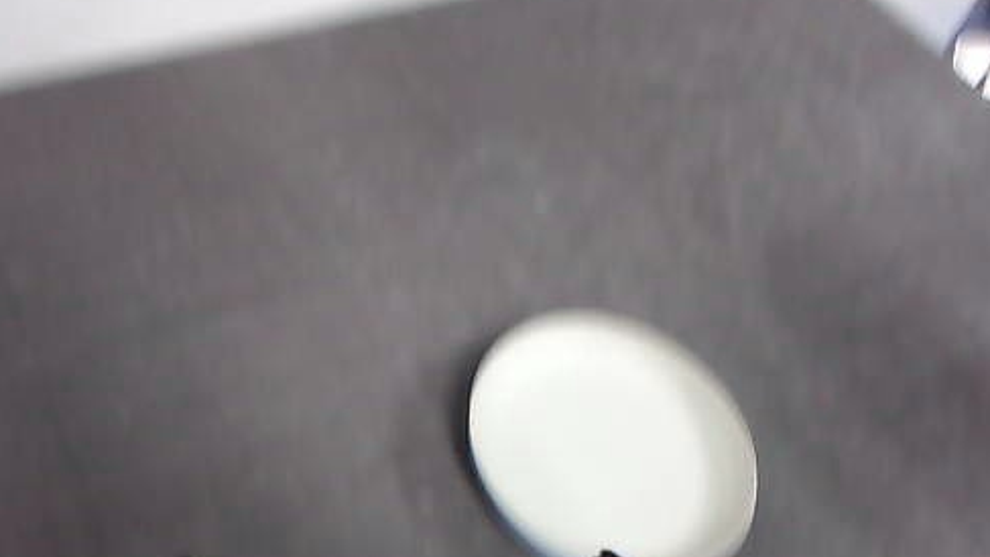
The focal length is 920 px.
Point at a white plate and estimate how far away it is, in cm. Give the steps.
Pixel: (612, 442)
Edges: (470, 432), (755, 462)
Span in pixels = sqrt((755 - 470)^2 + (462 - 432)^2) = 287 px
True span: about 20.2 cm
Depth = focal length * true span / span in pixels = 920 * 20.2 / 287 = 64.8 cm
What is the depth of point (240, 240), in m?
0.715
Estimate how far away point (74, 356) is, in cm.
63.6
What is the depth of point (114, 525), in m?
0.573
